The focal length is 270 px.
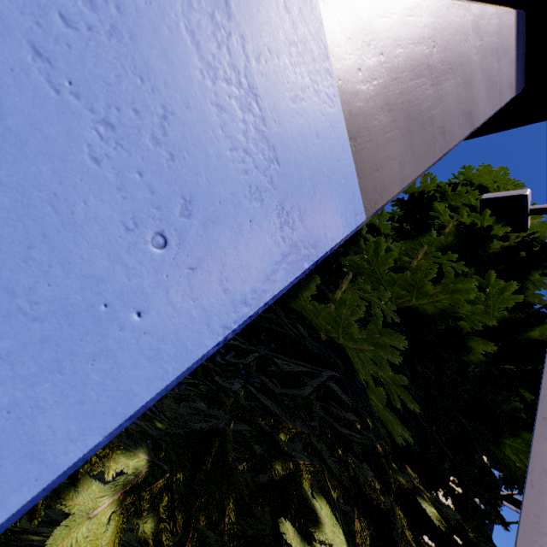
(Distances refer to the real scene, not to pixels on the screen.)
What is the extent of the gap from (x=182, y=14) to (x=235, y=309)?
77 cm

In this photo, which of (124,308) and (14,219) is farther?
(124,308)

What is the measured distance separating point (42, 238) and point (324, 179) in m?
0.90

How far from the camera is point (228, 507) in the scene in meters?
2.75

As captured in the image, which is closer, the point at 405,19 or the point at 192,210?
the point at 192,210

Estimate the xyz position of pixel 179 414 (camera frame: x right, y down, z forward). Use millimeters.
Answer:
(-1250, 1861, 3621)

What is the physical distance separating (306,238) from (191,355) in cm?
57

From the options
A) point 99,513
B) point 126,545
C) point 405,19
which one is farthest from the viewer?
point 126,545

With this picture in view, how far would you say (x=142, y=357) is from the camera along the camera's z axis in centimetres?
66

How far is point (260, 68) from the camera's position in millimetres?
834

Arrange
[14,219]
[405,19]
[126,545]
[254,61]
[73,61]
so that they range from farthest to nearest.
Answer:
1. [126,545]
2. [405,19]
3. [254,61]
4. [73,61]
5. [14,219]

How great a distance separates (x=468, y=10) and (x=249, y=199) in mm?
2712

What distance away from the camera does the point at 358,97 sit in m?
1.19

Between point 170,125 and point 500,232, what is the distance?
519 centimetres

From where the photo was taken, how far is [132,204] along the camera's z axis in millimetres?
622

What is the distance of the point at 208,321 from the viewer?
0.77m

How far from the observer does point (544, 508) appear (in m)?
1.53

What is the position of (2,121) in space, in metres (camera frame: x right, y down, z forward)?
(-0.47, -0.26, 0.48)

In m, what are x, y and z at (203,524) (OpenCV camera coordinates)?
(-0.62, 2.25, 2.45)

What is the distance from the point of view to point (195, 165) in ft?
2.35

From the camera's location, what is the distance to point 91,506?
1.70m

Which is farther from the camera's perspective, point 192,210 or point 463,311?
point 463,311

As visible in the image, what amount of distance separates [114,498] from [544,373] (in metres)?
3.33
